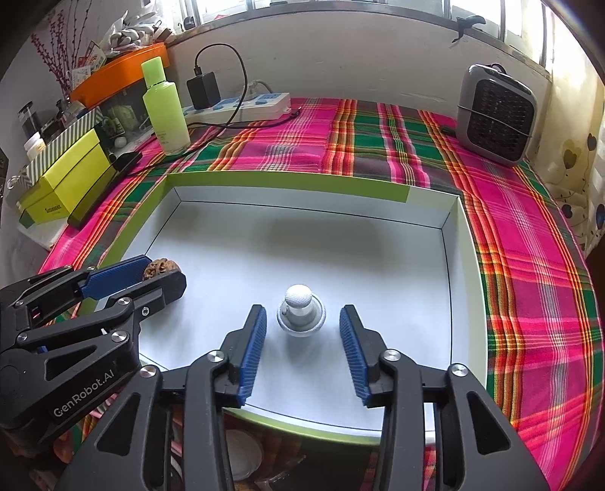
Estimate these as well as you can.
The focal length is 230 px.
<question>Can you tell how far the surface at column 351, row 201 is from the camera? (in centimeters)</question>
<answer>Roughly 16 cm from the viewpoint.</answer>
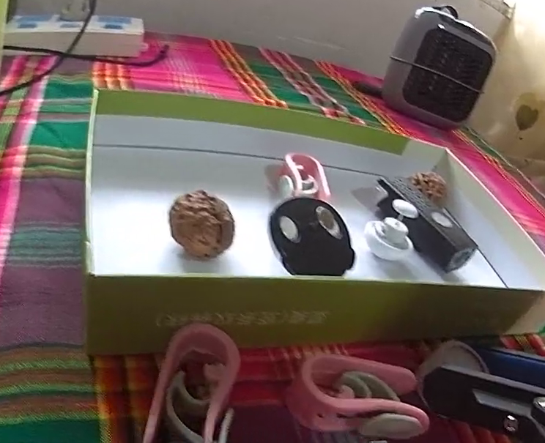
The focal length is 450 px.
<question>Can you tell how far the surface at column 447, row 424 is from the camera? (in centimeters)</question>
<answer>Roughly 15 cm from the viewpoint.</answer>
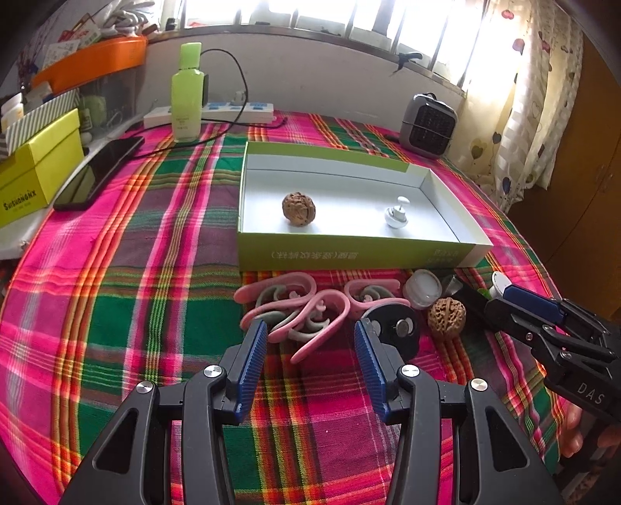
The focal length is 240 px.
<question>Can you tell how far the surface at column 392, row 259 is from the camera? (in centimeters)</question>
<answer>Roughly 18 cm from the viewpoint.</answer>
